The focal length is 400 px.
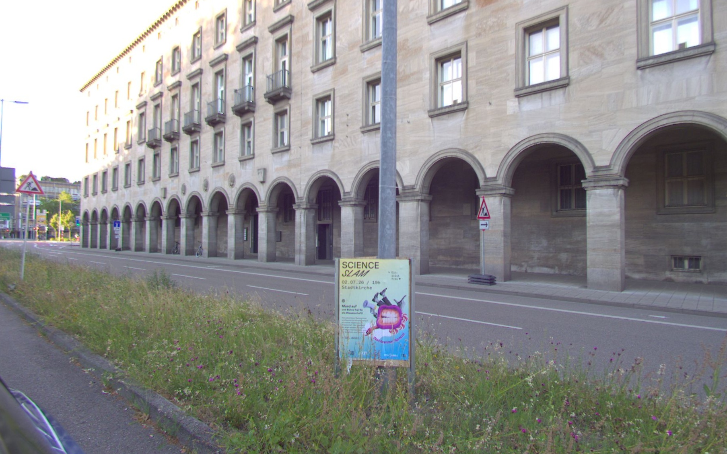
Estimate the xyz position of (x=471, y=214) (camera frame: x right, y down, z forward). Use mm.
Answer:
(5071, -579, 18879)

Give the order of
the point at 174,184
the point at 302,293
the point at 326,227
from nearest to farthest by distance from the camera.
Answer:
the point at 302,293 → the point at 326,227 → the point at 174,184

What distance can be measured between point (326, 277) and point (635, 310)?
11.4 metres

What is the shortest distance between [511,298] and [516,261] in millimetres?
6211

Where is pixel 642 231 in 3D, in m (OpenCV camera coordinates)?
(10.06, 0.15, 14.43)

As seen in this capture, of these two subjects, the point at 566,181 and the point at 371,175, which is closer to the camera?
the point at 566,181

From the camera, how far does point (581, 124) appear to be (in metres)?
12.7

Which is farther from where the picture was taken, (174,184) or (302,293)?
(174,184)

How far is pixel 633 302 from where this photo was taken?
10.3 m

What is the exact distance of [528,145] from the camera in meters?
13.8

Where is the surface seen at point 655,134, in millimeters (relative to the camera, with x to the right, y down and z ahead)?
(8692, -2684, 11889)

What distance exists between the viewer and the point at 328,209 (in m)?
25.9

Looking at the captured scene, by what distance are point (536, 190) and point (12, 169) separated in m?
28.6

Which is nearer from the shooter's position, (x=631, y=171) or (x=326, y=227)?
(x=631, y=171)

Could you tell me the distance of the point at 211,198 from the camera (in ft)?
94.4

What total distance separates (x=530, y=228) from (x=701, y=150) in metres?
6.15

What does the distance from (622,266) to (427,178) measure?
25.3ft

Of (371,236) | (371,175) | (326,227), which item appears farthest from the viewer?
(326,227)

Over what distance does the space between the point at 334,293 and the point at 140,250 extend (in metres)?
34.2

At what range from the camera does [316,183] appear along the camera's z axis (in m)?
21.6

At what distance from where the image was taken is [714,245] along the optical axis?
13.1m

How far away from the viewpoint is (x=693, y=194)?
13730 mm

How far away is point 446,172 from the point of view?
1989 cm
